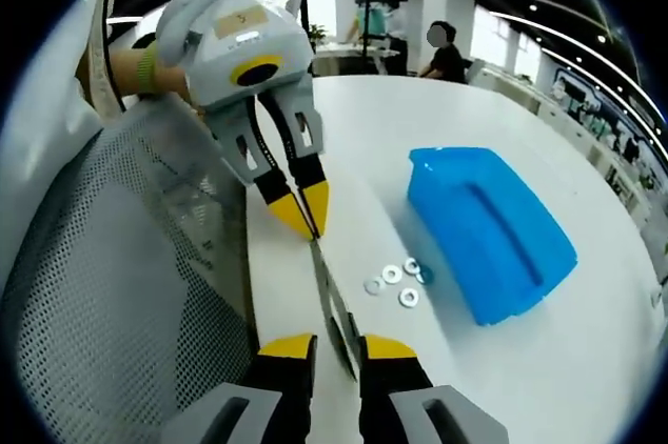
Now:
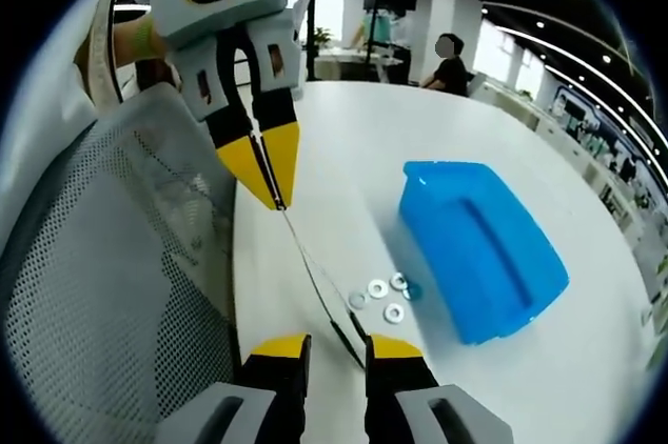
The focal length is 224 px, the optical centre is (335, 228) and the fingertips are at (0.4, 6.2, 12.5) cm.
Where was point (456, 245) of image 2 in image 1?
[465, 226]
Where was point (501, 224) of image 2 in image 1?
[507, 206]
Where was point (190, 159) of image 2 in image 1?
[194, 161]
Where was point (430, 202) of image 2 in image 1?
[437, 188]
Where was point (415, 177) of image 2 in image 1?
[421, 163]
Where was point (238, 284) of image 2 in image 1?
[255, 285]
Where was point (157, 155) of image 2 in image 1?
[163, 159]
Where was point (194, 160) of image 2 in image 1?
[198, 161]
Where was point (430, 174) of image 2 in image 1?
[435, 160]
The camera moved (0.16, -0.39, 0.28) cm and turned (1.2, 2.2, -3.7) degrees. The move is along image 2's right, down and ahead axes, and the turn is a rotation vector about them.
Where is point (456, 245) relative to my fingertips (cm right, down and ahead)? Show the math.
Match in image 1: (465, 226)
Lens distortion: too large to triangulate
Estimated depth ≈ 14.1 cm
Right of the camera ≈ 8.5 cm
Down from the camera ≈ 1.2 cm
From the fingertips = (right, down, depth) - fingertips = (8.5, 1.2, 14.1) - (0.4, 6.2, 12.5) = (8.1, -5.0, 1.6) cm
Between the fingers? no
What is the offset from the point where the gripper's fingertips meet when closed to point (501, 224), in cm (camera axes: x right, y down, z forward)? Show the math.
Match in image 1: (507, 206)
Lens distortion: too large to triangulate
Estimated depth ≈ 19.7 cm
Right of the camera ≈ 18.1 cm
Down from the camera ≈ -0.4 cm
From the fingertips = (right, down, depth) - fingertips = (18.1, -0.4, 19.7) - (0.4, 6.2, 12.5) = (17.7, -6.6, 7.2) cm
Between the fingers? no
